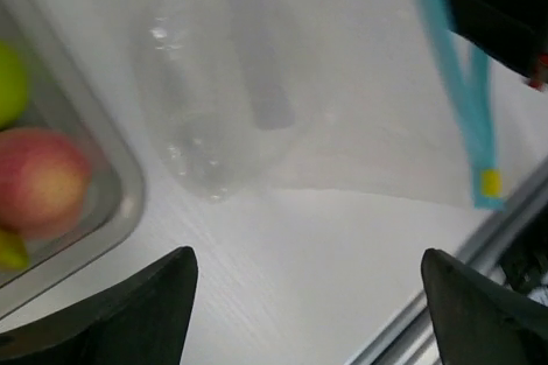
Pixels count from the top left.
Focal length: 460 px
The peach is located 21.2 centimeters from the end effector's fingertips.
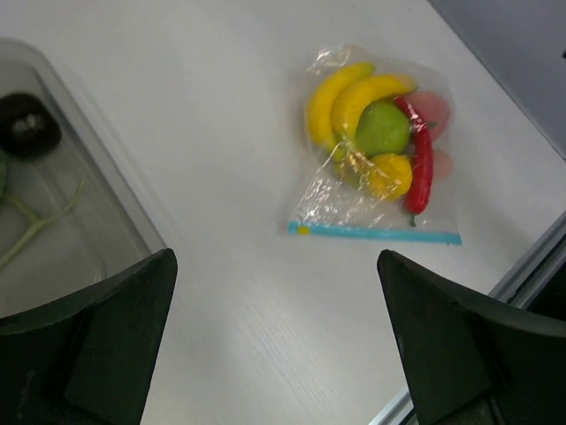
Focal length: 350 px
The light green fruit near (384,127) is located 35.3 centimeters from the end effector's fingertips.
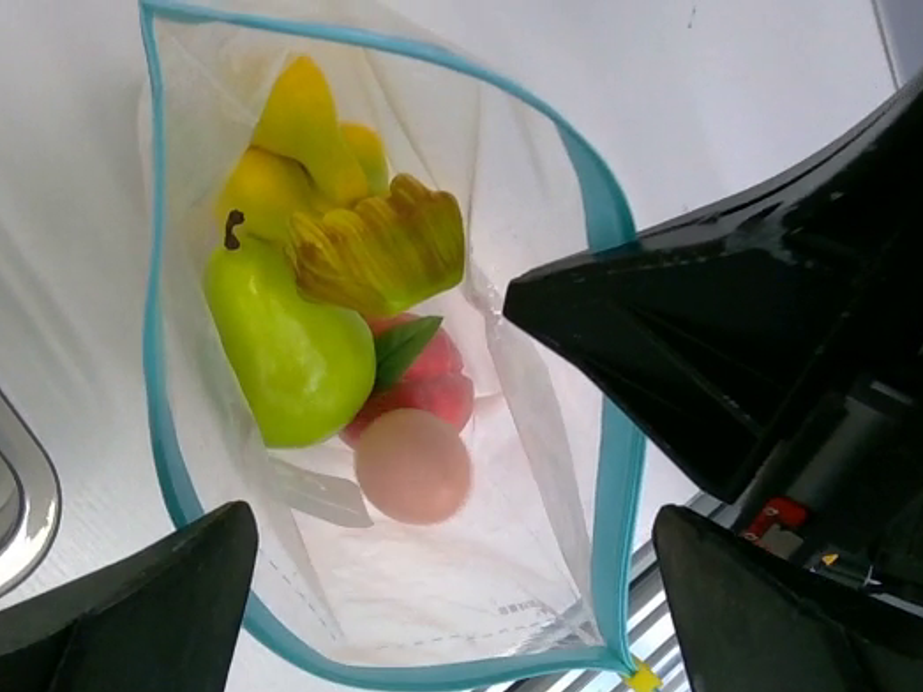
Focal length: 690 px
The yellow fruit near (299,127) is located 15.1 centimeters from the end effector's fingertips.
